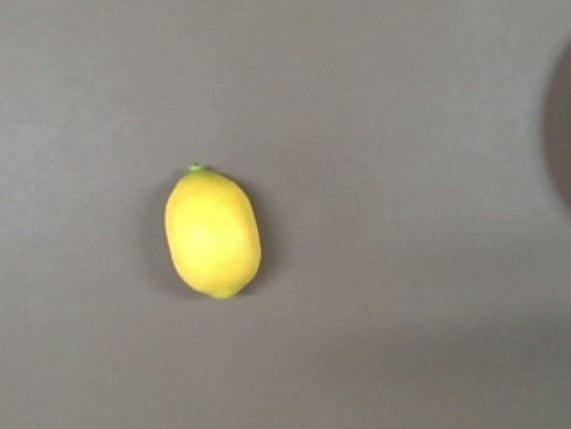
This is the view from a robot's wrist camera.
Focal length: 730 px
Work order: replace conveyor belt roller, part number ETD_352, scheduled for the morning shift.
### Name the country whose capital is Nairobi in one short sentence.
Nairobi is the capital of Kenya.

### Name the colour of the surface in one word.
Grey

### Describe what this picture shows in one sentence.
A yellow lemon with a green tip lies on a plain grey surface, with part of a dark rounded shape at the right edge.

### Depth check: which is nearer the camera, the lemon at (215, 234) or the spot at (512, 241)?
the lemon at (215, 234)

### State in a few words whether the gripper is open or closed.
Can't tell; no gripper clearly visible.

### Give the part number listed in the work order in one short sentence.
The part number is ETD_352.

